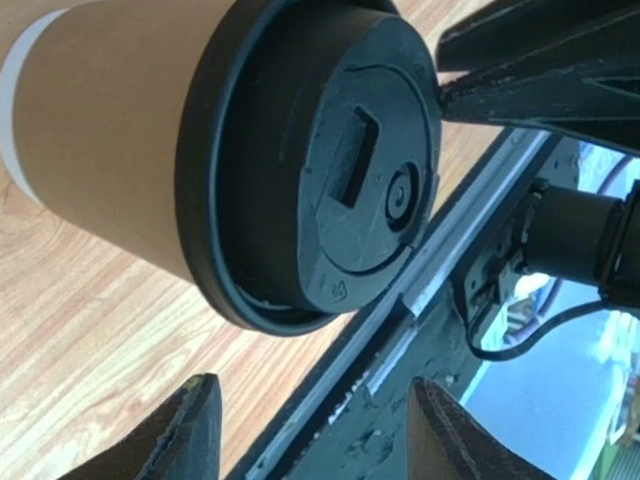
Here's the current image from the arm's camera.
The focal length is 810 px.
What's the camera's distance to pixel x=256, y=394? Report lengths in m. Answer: 0.361
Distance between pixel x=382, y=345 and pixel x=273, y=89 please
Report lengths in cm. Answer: 30.3
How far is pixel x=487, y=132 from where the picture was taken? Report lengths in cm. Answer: 51.0
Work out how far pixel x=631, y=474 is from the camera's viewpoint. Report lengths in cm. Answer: 426.3
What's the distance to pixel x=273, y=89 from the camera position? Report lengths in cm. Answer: 16.8
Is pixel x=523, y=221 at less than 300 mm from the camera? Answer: nope
